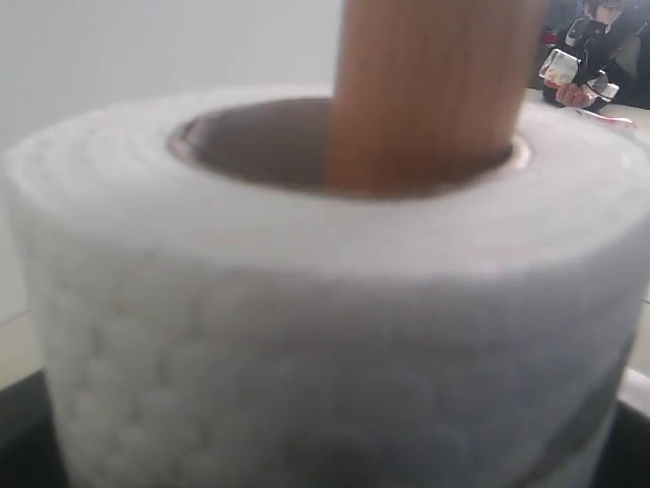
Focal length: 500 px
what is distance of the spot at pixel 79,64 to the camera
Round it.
Somewhere near 0.40 m.

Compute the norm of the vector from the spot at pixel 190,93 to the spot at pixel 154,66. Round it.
Estimated: 0.05 m.

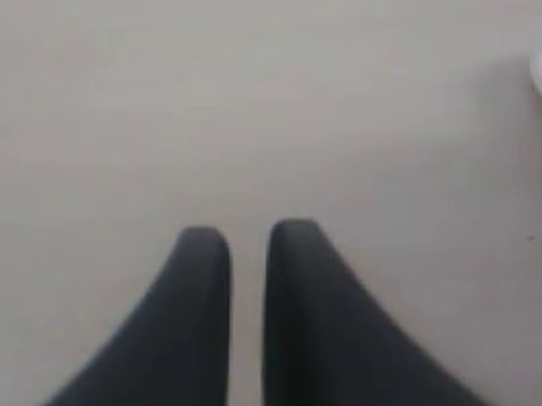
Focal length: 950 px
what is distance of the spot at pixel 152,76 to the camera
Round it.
Somewhere near 0.48 m.

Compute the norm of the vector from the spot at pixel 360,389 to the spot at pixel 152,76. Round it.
Estimated: 0.41 m.

